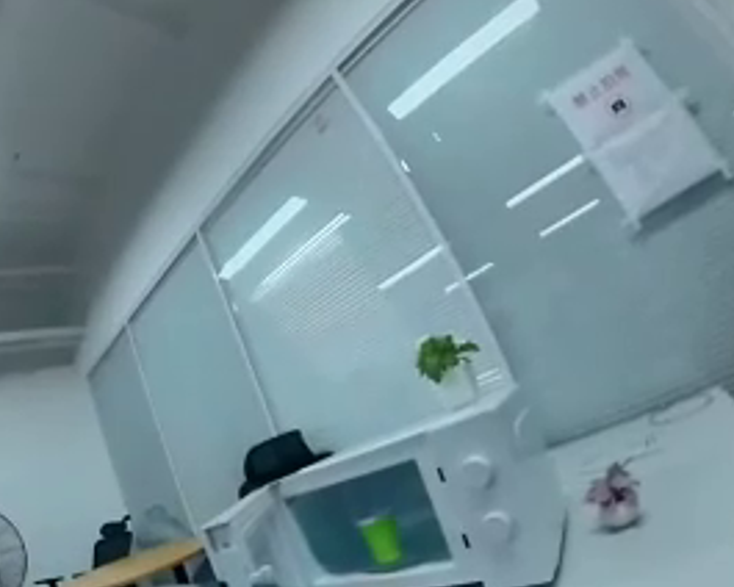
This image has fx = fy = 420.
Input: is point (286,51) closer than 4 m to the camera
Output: yes
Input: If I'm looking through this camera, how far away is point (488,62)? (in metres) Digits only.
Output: 1.40
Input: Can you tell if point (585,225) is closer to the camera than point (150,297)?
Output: yes
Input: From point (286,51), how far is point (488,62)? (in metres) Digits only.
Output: 0.93
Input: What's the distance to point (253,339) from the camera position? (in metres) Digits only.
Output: 1.94
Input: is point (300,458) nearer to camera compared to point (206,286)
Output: yes
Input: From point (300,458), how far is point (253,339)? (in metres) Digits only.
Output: 0.63
